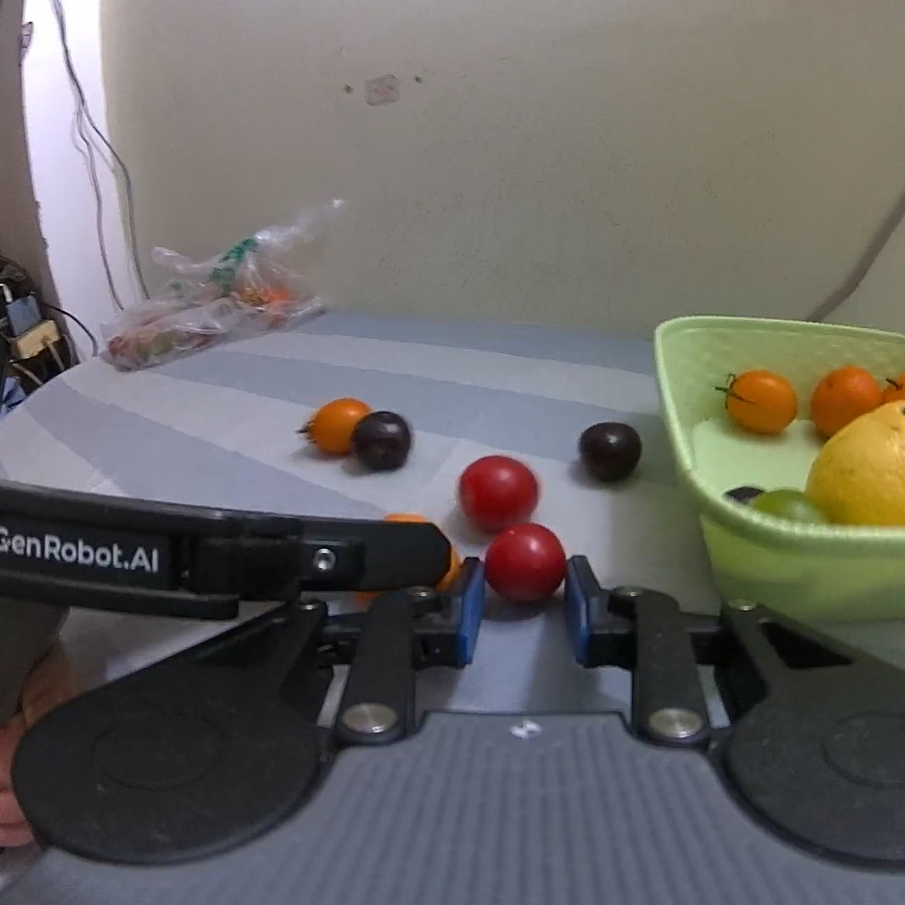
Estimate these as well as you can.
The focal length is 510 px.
object width the red fruit seen at (524, 560)	0.9 inches
range the red fruit seen at (524, 560) to the big yellow fruit seen at (899, 466)	4.3 inches
the big yellow fruit seen at (899, 466) distance from lens	4.4 inches
the light green basket distance to camera	4.1 inches
